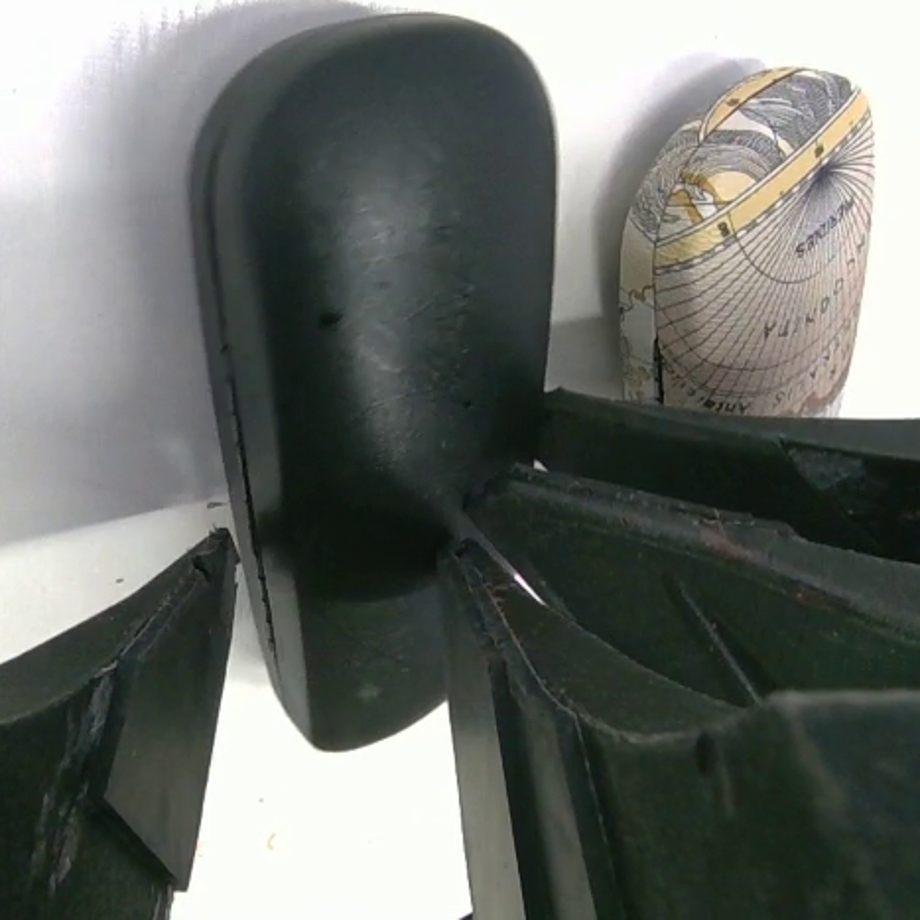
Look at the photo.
lateral correction for the case at column 369, row 331 - right 6 millimetres
the case at column 369, row 331 forward distance from tips along the approach axis - 14 millimetres
